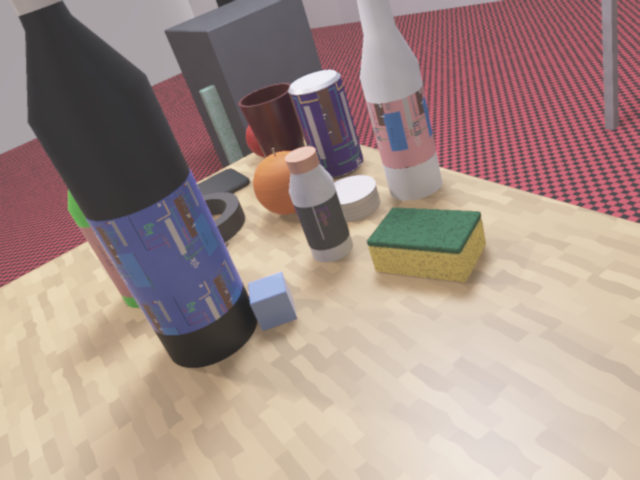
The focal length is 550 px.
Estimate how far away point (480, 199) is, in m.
0.570
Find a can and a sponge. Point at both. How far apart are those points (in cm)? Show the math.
Can: pixel (327, 121), depth ~ 66.4 cm
Sponge: pixel (428, 243), depth ~ 46.8 cm
Gap across the image ~ 16.7 cm
Depth gap = 66.4 - 46.8 = 19.6 cm
Straight-line distance = sqrt(gap across the image**2 + depth gap**2) = sqrt(16.7**2 + 19.6**2) = 25.7 cm
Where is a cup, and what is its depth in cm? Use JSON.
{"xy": [273, 119], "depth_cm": 70.7}
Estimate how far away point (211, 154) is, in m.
2.936
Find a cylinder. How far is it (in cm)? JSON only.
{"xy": [358, 197], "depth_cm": 59.9}
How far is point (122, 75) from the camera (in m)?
0.375
